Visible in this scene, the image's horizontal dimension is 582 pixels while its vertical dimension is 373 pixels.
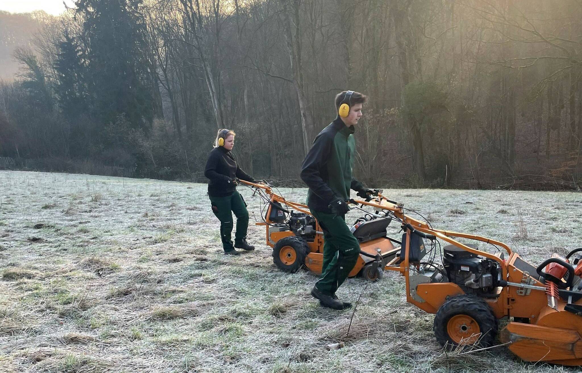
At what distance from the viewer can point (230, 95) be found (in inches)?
1508

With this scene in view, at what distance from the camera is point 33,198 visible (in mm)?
12727

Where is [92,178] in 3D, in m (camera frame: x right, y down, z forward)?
(-9.42, -0.38, 21.33)

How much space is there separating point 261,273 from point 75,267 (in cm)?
262

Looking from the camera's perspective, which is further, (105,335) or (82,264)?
(82,264)

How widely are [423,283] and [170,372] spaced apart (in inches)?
82.6

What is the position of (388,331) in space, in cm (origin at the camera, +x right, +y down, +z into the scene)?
(85, 127, 391)

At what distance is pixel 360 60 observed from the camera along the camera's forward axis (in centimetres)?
2594

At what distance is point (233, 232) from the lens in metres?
8.80

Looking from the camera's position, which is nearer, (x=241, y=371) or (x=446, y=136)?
(x=241, y=371)

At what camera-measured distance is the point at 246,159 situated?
3219 centimetres

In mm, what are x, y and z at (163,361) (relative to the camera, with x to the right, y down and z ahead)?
(-1004, 1379, 3541)

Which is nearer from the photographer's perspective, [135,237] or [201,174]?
[135,237]

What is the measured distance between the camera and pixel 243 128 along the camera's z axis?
107ft

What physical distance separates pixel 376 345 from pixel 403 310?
2.71 feet

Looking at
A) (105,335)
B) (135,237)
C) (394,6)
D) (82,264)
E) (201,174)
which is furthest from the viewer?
(201,174)

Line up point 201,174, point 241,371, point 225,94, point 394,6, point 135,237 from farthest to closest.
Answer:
point 225,94
point 201,174
point 394,6
point 135,237
point 241,371

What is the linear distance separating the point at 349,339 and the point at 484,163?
20.4 metres

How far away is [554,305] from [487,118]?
69.3 feet

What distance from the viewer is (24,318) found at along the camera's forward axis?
14.3 ft

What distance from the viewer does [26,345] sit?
3.84 meters

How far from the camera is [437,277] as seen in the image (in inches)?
150

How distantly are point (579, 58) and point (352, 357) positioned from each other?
15.8m
